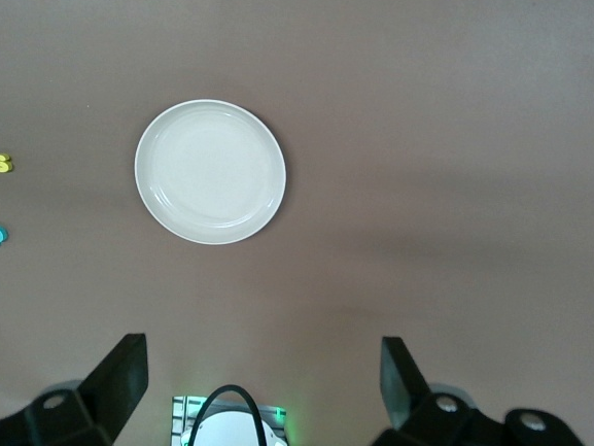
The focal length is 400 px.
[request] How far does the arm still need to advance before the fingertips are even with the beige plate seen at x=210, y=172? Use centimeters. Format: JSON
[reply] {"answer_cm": 39.3}
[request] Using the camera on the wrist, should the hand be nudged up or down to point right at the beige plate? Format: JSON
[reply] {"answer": "up"}
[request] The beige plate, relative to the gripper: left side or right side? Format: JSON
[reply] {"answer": "left"}
